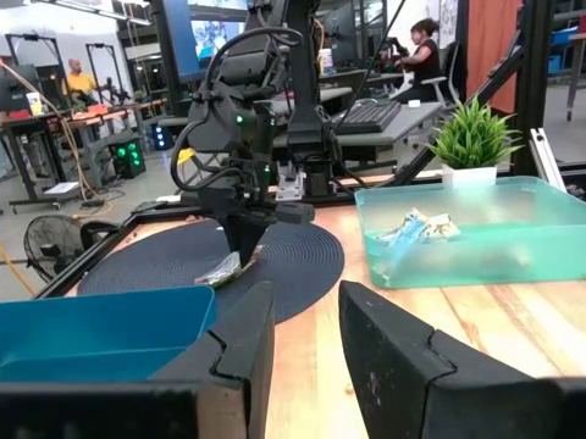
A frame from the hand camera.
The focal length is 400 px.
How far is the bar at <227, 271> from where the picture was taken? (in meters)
0.515 m

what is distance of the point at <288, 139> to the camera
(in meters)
0.710 m

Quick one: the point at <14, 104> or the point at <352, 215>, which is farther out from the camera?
the point at <14, 104>

